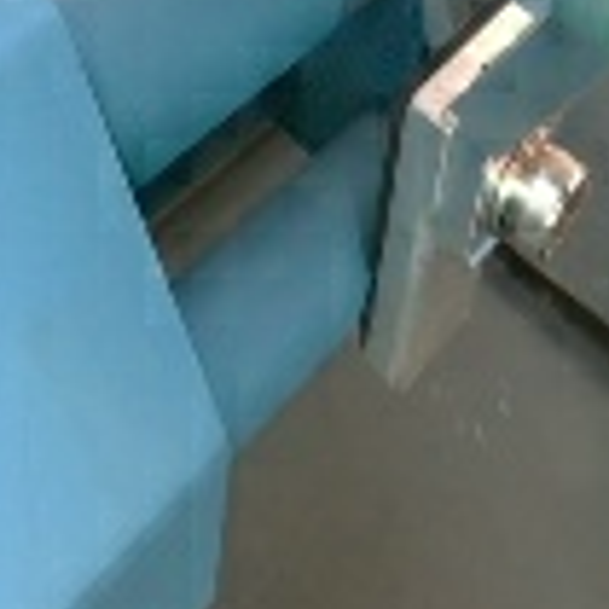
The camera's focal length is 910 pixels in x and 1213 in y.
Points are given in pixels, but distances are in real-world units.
distance from the spot at pixel x=316, y=530 to the spot at pixel x=171, y=229: 0.116 m.
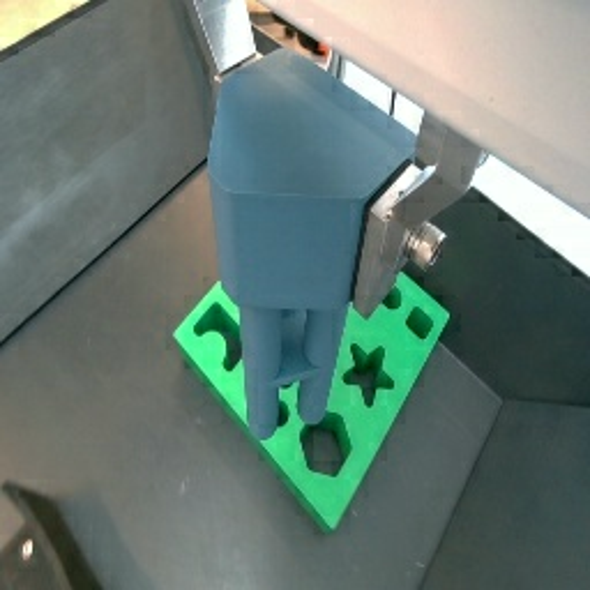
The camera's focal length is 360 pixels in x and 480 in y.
distance from the spot at pixel x=510, y=314 to the spot at pixel x=174, y=540: 0.403 m.
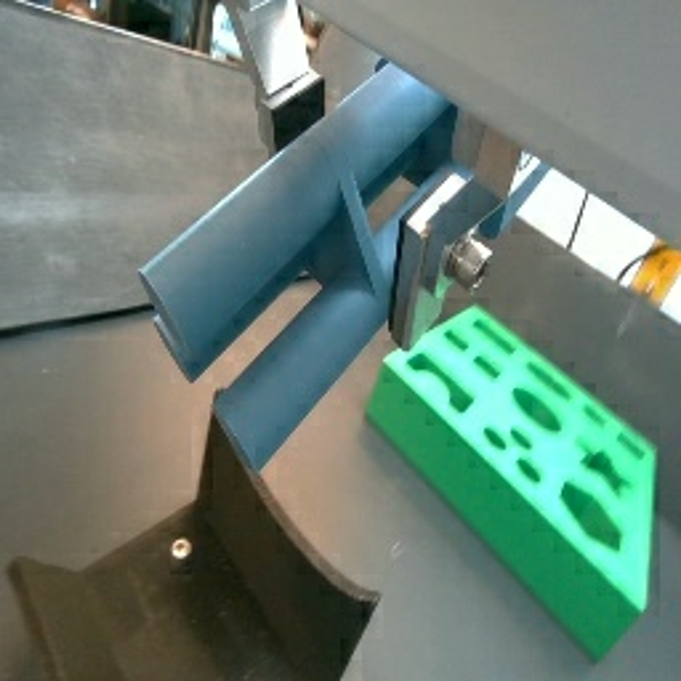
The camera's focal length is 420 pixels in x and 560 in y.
distance from the spot at pixel x=94, y=67 to the spot at pixel x=626, y=357: 0.606 m.
